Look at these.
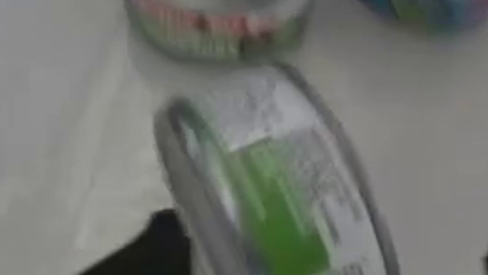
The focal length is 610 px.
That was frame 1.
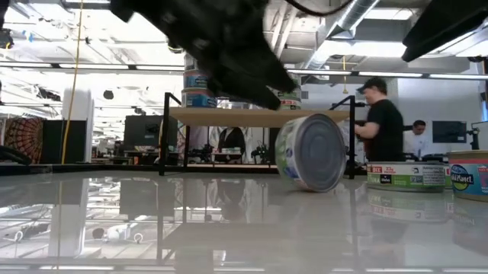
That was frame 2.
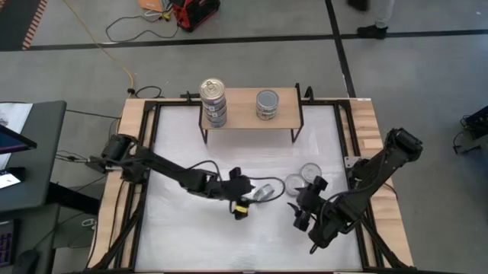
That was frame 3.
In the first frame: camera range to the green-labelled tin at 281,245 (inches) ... 5.0
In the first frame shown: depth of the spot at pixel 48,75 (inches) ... 9.7
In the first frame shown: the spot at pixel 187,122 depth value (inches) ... 5.5
